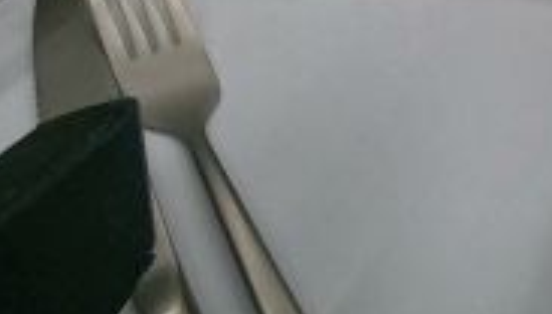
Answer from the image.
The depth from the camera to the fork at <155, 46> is 18.7 cm.
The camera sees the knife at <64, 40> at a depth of 18.9 cm.
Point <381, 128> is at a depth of 16.8 cm.
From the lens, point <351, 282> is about 14.7 cm away.
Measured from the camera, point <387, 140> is 16.5 cm away.
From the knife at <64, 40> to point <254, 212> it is 7.4 cm.
